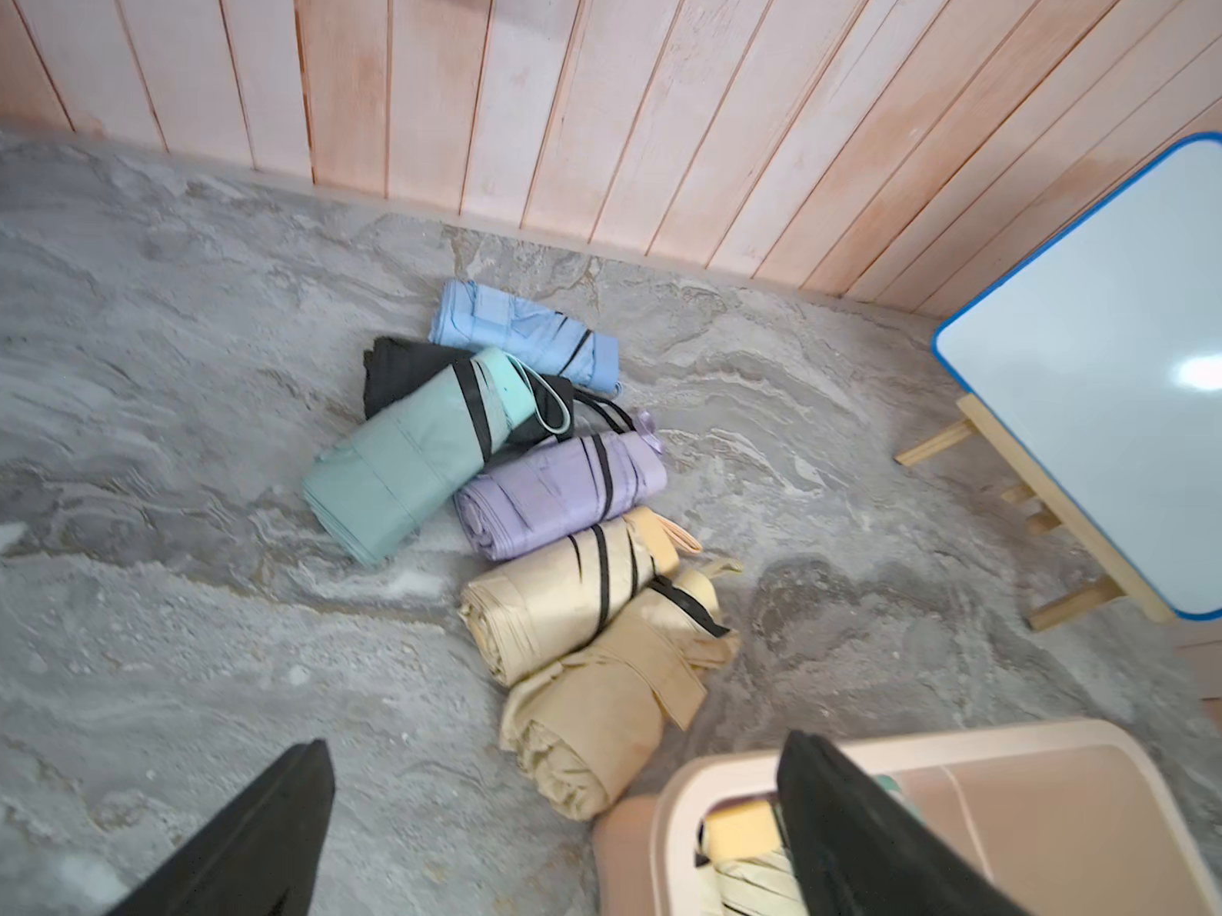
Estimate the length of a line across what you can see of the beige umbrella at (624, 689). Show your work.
Physical size ≈ 15.2 cm
Edges: (528, 775), (718, 608)
Apparent size = √((718 − 528)² + (775 − 608)²) = 253 px
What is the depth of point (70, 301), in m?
0.353
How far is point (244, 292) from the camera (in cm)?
39.3
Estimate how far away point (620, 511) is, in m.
0.372
